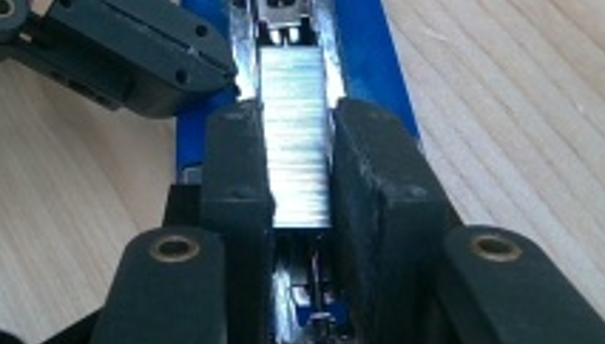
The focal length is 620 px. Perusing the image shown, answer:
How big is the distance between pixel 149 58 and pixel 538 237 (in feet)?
0.312

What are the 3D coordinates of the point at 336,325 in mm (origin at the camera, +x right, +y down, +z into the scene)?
(5, 24, 100)

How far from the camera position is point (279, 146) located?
9.6cm

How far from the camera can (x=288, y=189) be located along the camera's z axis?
3.75 inches

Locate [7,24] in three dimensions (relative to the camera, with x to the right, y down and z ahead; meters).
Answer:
(-0.053, -0.027, 0.105)

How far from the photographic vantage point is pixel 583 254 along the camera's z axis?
0.476 feet

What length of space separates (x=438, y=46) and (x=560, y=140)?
0.124 ft

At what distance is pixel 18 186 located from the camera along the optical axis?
0.151 m

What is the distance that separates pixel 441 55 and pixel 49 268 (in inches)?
4.39

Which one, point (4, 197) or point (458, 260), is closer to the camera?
point (458, 260)

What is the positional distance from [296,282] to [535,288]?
0.142ft

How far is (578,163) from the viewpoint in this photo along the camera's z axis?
152mm

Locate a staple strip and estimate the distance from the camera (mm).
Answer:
(296, 140), 96 mm

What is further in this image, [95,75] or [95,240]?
[95,240]

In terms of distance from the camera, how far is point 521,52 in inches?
6.41

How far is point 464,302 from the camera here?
66 millimetres

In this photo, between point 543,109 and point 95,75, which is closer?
point 95,75

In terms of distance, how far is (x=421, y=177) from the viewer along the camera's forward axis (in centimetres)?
7.7
